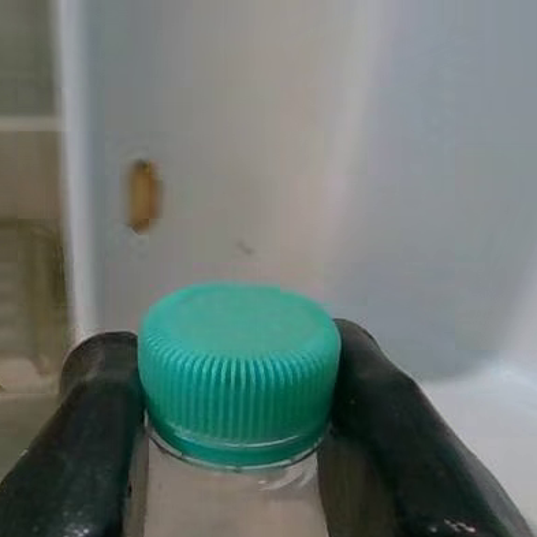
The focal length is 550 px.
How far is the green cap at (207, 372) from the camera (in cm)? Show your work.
Real size ≈ 2.7 cm
Edges: (139, 365), (334, 385)
Size in pixels = √((334 - 139)² + (385 - 365)²) = 196 px
Depth = focal length · real size / size in pixels = 550 · 2.7 / 196 = 7.6 cm
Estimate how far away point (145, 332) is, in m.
0.08
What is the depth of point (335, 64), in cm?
13.9
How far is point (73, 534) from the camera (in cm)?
5.5
